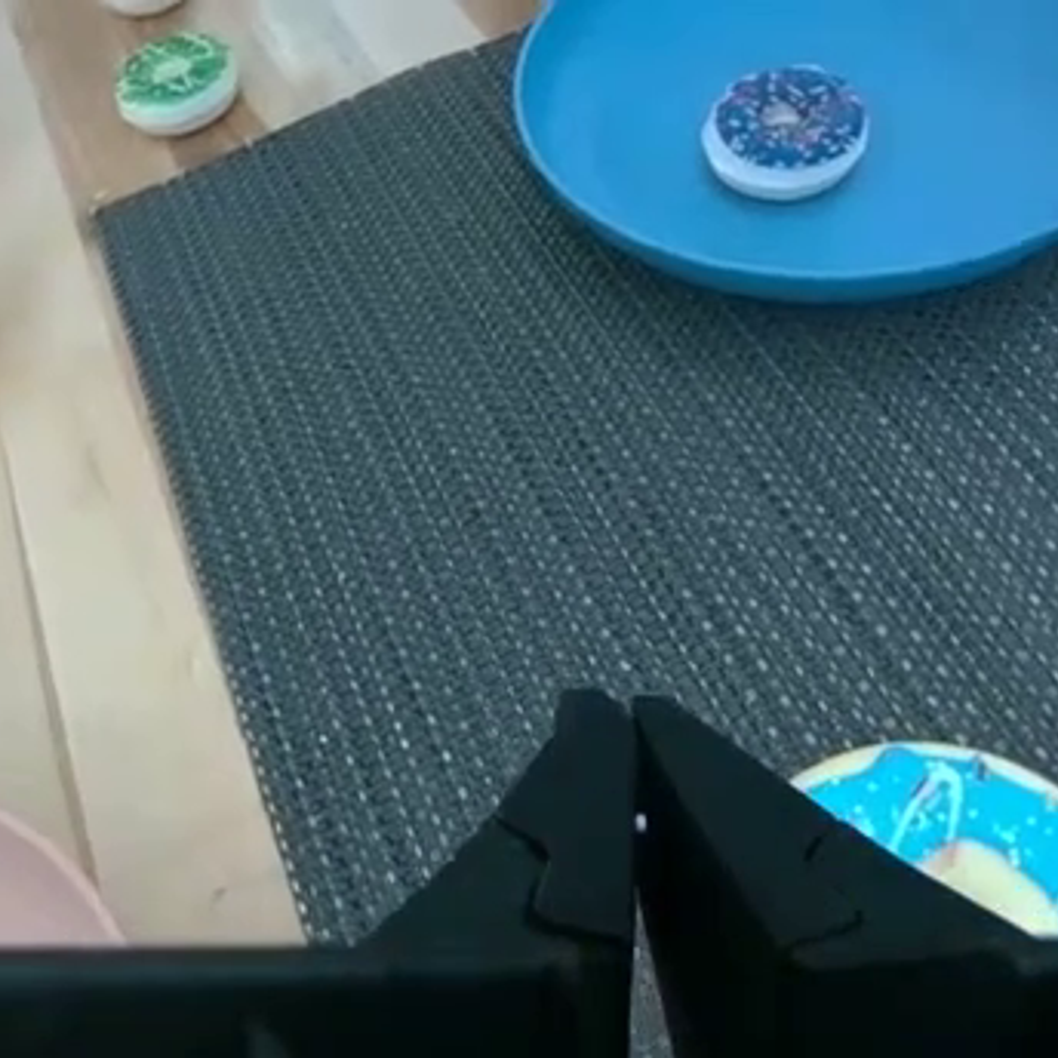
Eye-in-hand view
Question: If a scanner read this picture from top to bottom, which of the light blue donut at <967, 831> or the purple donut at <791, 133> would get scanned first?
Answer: The purple donut

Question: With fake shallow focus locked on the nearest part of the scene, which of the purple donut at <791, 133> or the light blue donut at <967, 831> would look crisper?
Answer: The light blue donut

